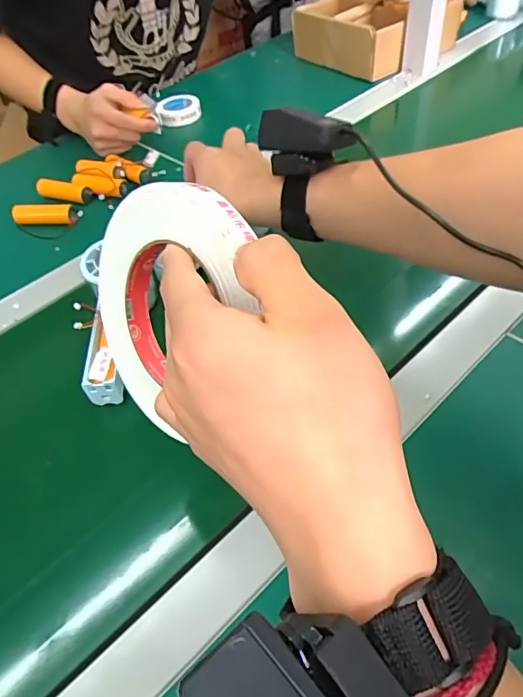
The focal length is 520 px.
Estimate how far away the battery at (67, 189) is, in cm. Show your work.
Opposite edges: (35, 186), (92, 196)
Physical span ≈ 7.0 cm
Span in pixels = √((92 - 35)² + (196 - 186)²) = 58 px
Distance from the camera = focal length × physical span / span in pixels = 520 × 7.0 / 58 = 62.8 cm
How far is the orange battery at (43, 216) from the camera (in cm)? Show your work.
Opposite edges: (11, 214), (72, 214)
Physical span ≈ 7.2 cm
Span in pixels = 72 - 11 = 61 px
Distance from the camera = focal length × physical span / span in pixels = 520 × 7.2 / 61 = 61.4 cm
